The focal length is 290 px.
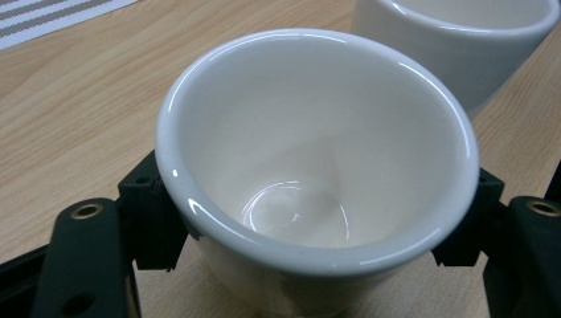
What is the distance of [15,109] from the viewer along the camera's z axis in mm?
151

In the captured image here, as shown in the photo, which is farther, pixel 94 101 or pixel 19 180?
pixel 94 101

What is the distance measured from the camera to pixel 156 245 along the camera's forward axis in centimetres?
7.6

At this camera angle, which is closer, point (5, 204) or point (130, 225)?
point (130, 225)

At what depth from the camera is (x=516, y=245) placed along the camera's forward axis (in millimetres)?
62

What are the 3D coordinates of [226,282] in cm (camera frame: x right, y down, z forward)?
(-1.7, 4.0, 9.2)

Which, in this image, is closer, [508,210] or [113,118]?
[508,210]

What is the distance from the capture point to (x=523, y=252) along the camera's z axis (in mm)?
59

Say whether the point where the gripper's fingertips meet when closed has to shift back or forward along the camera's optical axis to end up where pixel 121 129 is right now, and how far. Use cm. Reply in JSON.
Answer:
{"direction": "forward", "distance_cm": 3.8}

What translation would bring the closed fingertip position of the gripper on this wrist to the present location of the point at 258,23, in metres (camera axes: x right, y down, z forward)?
(-0.021, -0.095, 0.103)

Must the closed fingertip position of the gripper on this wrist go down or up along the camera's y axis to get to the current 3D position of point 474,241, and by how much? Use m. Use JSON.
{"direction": "down", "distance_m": 0.027}

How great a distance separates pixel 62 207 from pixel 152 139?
4.7 centimetres

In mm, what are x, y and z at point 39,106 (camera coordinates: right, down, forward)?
(-130, -28, 153)

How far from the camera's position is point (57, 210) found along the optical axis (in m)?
0.119

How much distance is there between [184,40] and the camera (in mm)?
194

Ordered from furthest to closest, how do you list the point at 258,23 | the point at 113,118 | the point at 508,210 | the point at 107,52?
1. the point at 258,23
2. the point at 107,52
3. the point at 113,118
4. the point at 508,210

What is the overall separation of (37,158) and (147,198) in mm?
103

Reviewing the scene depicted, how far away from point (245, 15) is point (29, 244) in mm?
190

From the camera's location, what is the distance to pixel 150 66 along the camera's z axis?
0.579 ft

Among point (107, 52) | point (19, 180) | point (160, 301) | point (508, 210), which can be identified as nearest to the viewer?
point (508, 210)

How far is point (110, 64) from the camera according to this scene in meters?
0.177

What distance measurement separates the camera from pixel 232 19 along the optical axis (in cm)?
21.2

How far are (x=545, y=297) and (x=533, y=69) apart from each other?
206mm

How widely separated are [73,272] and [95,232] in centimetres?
1.1

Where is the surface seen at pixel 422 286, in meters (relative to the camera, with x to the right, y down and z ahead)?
(0.053, 0.047, 0.106)

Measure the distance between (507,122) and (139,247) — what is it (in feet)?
0.627

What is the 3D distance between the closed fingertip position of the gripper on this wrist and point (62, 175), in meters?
0.106
